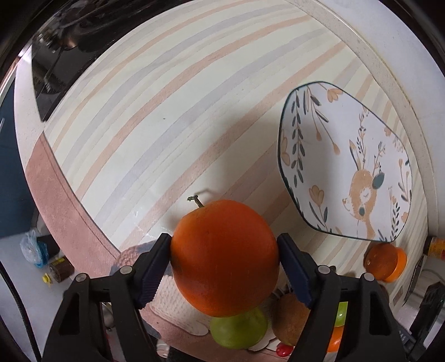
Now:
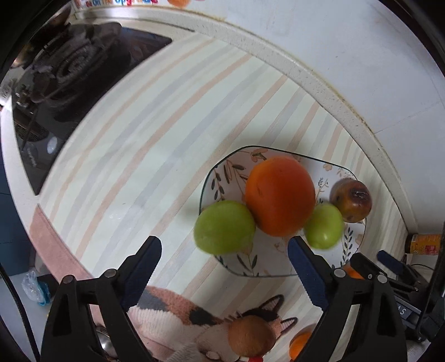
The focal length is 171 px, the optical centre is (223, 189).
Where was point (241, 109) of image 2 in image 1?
[309, 54]
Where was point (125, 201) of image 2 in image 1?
[166, 116]
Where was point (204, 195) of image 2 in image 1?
[284, 114]
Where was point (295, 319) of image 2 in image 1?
hidden
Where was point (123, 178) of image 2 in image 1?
[168, 89]
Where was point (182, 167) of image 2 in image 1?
[250, 88]
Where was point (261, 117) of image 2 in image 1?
[328, 67]
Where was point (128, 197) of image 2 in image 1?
[172, 111]
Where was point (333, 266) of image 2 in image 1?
[385, 238]
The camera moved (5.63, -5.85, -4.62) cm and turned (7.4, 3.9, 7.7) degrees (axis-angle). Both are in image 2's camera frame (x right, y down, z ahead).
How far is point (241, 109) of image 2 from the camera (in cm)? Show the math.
In image 1: (309, 54)
Lens distortion: too large to triangulate
Estimated depth ≈ 23.6 cm
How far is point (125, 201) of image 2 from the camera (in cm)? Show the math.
In image 1: (166, 116)
Lens distortion: too large to triangulate
Estimated depth ≈ 19.7 cm
